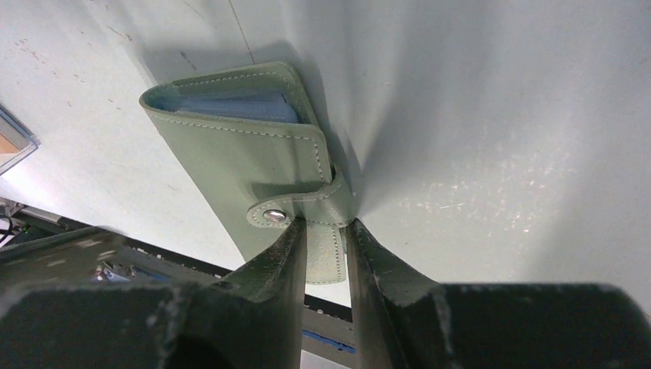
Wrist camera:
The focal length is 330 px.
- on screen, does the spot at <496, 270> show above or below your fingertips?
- Below
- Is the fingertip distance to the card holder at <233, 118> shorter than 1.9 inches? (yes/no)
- No
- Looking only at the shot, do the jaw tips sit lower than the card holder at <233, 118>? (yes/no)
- Yes
